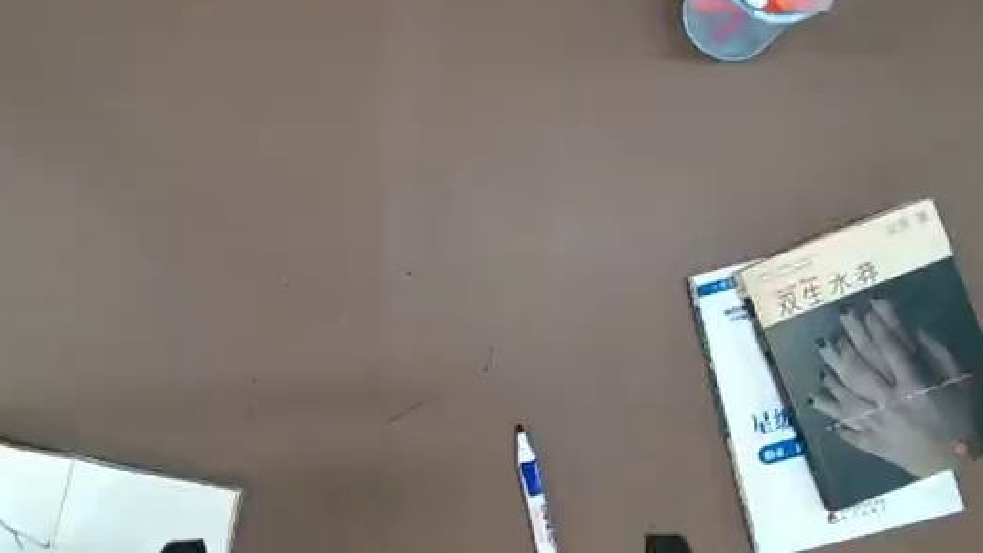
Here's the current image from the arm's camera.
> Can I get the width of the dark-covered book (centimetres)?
16.2 cm
